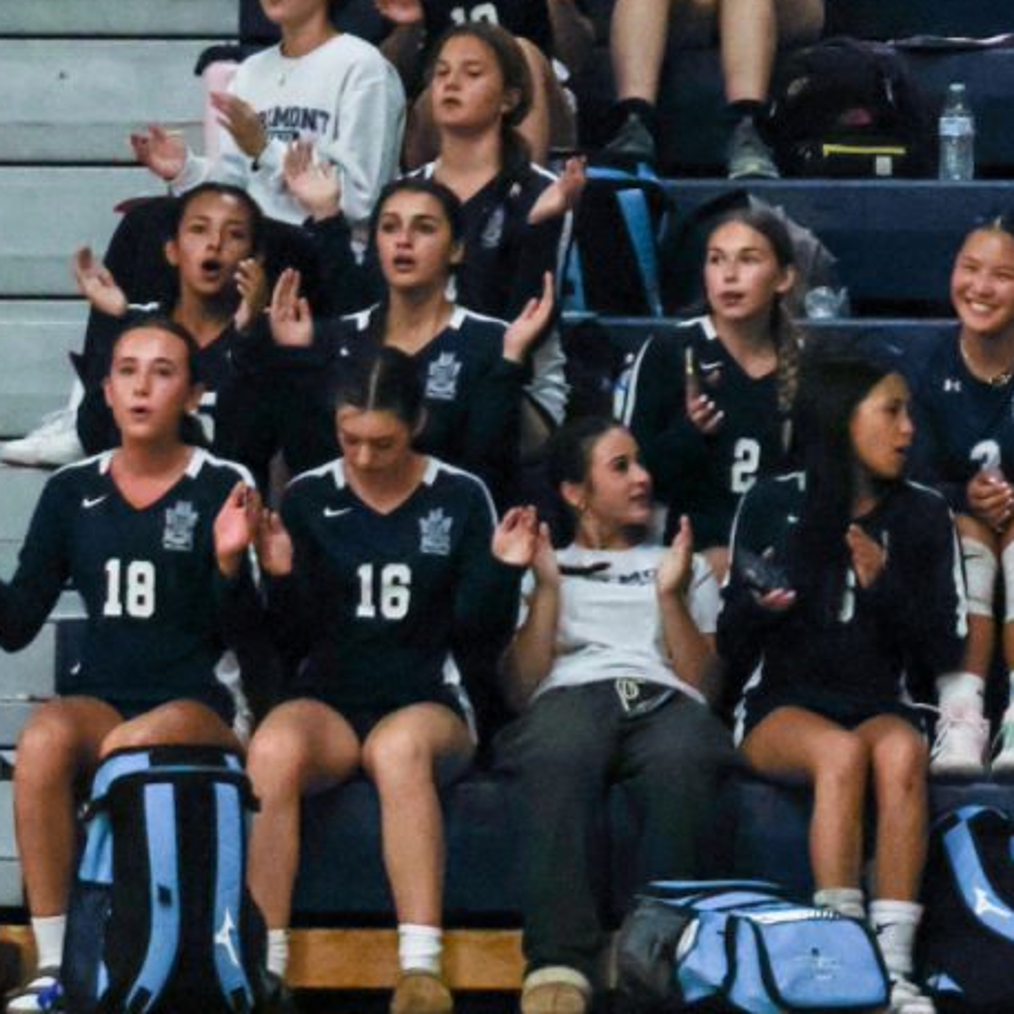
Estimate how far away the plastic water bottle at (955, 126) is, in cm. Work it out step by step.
Endpoints: (956, 82), (955, 183)
Actual size ≈ 22.4 cm
Size in pixels = √((956 - 955)² + (183 - 82)²) = 101 px
Focal length ≈ 9290 px
Depth = focal length · actual size / size in pixels = 9290 · 22.4 / 101 = 2060.4 cm
